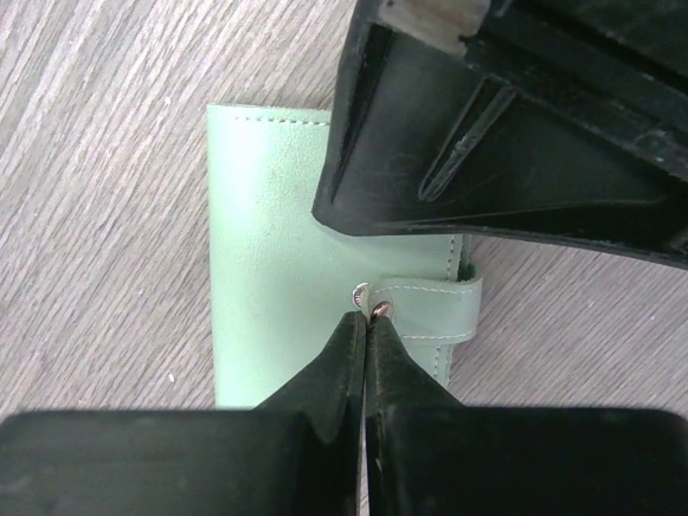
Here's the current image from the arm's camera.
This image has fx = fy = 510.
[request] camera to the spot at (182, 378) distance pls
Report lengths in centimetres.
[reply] About 18.0 centimetres.
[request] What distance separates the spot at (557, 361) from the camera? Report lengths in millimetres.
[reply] About 176 millimetres.
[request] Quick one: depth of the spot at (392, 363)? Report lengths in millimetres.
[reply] I'd estimate 101 millimetres.
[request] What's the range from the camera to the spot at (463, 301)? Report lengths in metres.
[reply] Depth: 0.154 metres.
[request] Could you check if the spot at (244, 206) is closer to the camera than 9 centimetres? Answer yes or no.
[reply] no
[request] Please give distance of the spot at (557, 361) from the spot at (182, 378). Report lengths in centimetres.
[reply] ~13.1 centimetres
